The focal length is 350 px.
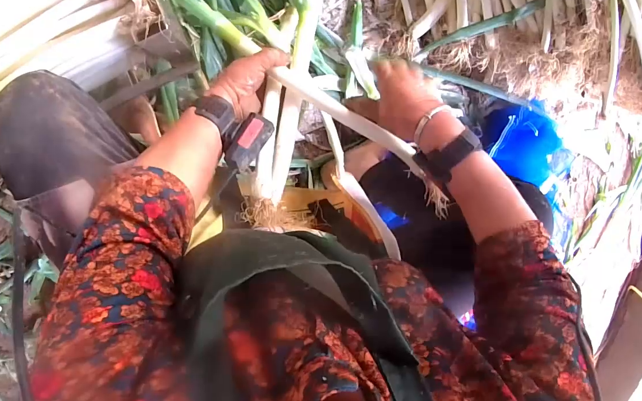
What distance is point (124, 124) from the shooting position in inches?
22.54

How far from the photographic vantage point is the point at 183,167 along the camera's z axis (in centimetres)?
32.4

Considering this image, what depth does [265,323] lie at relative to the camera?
195 millimetres

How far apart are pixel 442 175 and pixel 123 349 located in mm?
340

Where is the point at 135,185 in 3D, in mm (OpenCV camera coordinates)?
(-162, -14, 281)

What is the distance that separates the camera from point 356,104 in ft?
1.418

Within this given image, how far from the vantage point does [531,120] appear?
0.693 m

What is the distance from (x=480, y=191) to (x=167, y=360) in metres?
0.313

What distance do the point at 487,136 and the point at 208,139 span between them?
0.662 m

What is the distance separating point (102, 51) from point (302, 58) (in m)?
0.270

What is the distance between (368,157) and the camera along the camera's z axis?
0.687 m

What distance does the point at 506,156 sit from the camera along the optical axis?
2.435ft

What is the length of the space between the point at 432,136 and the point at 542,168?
0.586 meters

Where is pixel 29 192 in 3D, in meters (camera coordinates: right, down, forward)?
(-0.279, -0.011, 0.257)

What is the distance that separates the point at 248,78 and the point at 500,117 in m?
0.638

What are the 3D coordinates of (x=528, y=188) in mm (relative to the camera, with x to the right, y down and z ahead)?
(284, -18, 420)

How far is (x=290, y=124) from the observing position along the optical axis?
1.492 ft

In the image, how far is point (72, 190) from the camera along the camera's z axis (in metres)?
0.274
